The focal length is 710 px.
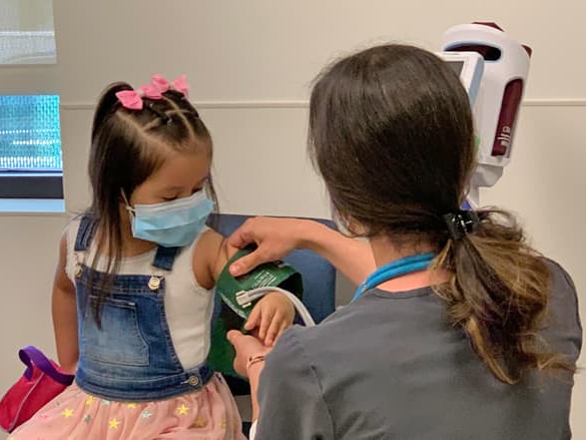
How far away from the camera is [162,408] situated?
1271mm

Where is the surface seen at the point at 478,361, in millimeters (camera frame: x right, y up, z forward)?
(204, -155, 778)

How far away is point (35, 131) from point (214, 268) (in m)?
1.14

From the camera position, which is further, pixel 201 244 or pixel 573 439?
pixel 573 439

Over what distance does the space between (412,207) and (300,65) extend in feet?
3.54

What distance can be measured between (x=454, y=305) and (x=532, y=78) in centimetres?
114

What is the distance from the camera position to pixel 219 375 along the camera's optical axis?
4.57 feet

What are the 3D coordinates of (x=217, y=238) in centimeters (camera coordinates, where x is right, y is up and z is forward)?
(-14, -3, 134)

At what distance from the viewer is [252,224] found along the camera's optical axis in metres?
1.31

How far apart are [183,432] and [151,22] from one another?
1073 millimetres

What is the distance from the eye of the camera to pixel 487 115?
129cm

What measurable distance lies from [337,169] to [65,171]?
1.33 m

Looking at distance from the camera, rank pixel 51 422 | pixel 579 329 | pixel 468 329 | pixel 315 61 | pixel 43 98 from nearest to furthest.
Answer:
pixel 468 329 → pixel 579 329 → pixel 51 422 → pixel 315 61 → pixel 43 98

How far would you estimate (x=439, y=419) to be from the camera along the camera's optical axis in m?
0.76

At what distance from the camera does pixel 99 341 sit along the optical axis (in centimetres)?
132

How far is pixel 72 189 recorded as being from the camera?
1942 mm

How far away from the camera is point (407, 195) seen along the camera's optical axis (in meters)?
0.78

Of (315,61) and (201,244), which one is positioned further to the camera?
(315,61)

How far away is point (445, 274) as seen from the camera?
0.80m

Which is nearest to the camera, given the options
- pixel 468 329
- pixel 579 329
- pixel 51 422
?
pixel 468 329

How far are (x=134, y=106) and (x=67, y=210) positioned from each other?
821mm

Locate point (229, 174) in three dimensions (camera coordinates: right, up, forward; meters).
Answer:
(-0.17, 0.12, 1.88)

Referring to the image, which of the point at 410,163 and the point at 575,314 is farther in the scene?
the point at 575,314
